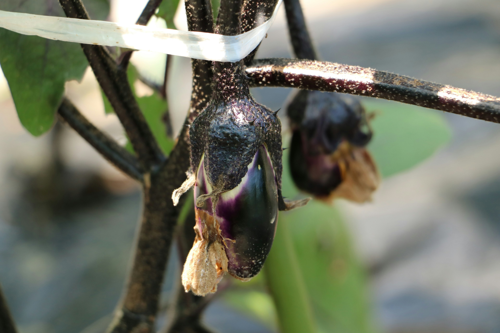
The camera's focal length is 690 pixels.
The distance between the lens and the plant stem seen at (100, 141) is 272mm.
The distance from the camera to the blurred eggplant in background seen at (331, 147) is 320mm.
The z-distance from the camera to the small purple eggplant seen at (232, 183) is 212mm.
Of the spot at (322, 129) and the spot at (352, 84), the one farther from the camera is the spot at (322, 129).
